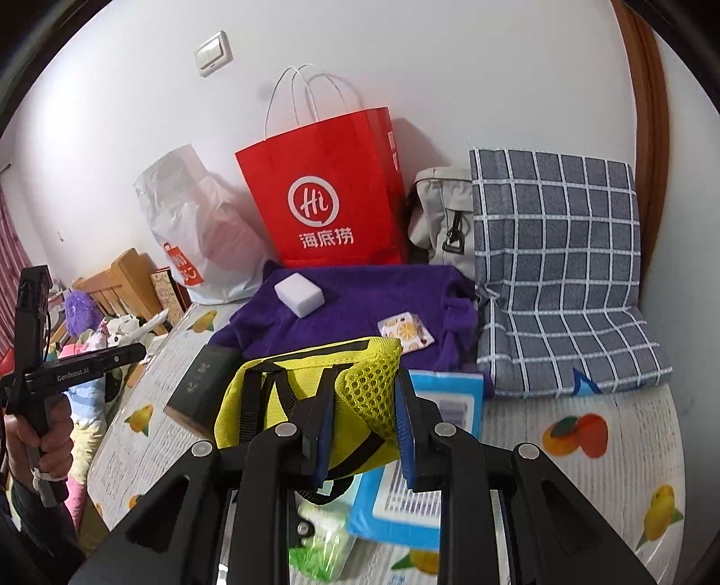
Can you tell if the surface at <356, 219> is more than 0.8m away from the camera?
No.
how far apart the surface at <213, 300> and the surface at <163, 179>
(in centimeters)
28.2cm.
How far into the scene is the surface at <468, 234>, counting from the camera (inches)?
14.5in.
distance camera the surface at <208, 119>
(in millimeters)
432mm.
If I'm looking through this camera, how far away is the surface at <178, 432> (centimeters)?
31.4cm.
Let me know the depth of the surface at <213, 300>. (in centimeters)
53.2cm.
